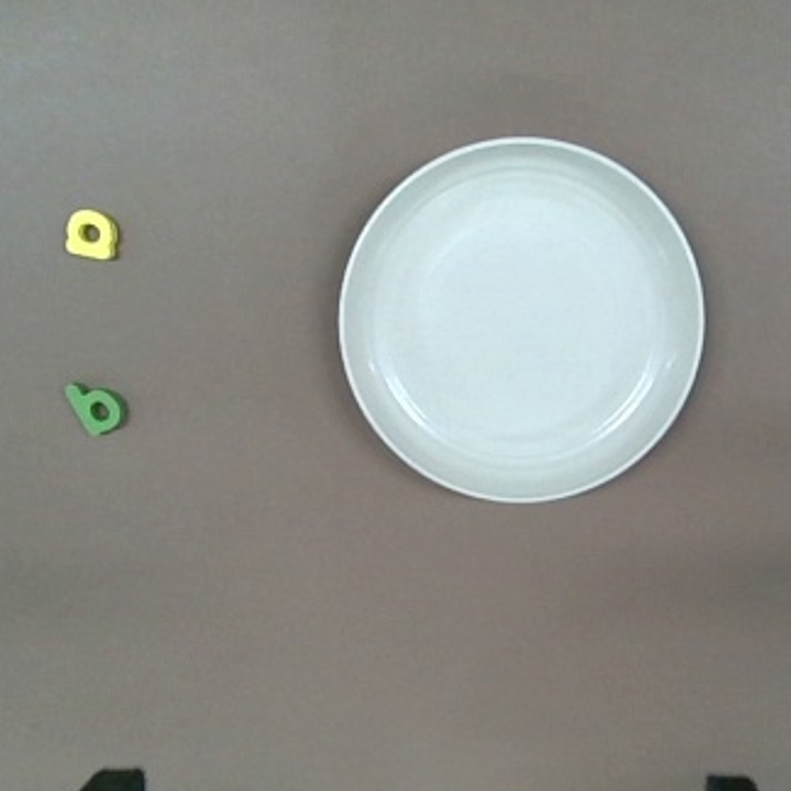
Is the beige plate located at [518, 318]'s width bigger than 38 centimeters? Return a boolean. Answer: False
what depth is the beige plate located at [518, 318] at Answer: Measured from the camera, the beige plate located at [518, 318] is 21.0 inches away.
